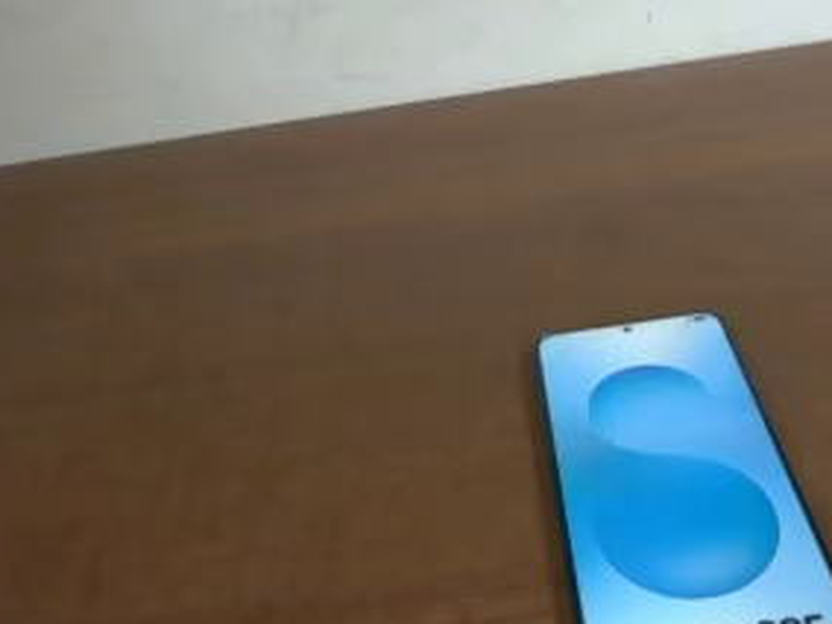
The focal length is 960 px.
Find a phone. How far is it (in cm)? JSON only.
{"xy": [719, 619], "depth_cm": 26.9}
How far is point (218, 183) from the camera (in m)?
0.570
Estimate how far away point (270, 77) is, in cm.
62.0
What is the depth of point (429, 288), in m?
0.441
